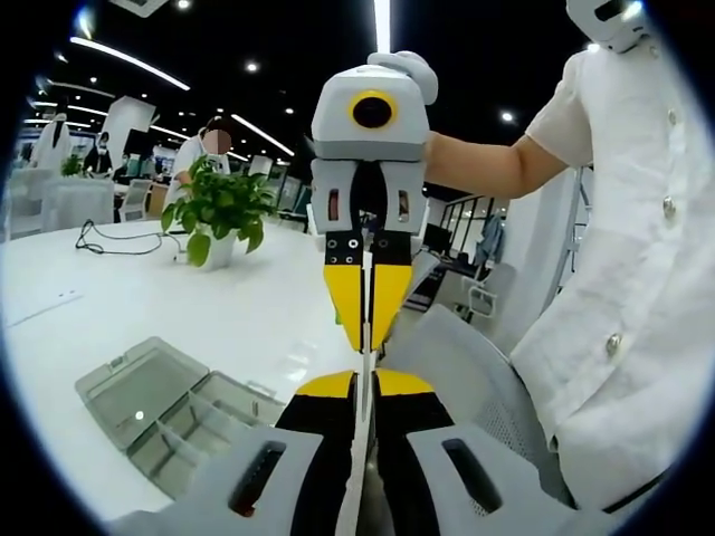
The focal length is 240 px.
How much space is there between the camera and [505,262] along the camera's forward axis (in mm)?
2198

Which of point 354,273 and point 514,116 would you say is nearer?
point 354,273

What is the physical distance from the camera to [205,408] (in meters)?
0.18

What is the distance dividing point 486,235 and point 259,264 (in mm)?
2766

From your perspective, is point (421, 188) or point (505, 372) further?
point (505, 372)

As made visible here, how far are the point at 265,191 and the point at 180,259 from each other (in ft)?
1.09

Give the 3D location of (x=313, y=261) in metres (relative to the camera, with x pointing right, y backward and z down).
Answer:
(-0.217, -1.020, -0.020)

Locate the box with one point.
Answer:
(169,408)

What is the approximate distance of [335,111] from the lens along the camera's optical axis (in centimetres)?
11.4

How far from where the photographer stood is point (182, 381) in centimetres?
18.4

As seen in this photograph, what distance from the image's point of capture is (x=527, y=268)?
5.708 ft

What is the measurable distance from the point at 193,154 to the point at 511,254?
2.93m

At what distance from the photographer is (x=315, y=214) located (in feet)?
0.45

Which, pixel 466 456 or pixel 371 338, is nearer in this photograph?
pixel 466 456

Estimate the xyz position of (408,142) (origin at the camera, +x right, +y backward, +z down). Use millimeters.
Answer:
(29, -135, -80)

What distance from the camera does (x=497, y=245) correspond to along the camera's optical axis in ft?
8.12

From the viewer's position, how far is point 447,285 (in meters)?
2.87

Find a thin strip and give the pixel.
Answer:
(365, 360)

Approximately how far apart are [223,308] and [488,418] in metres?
0.48
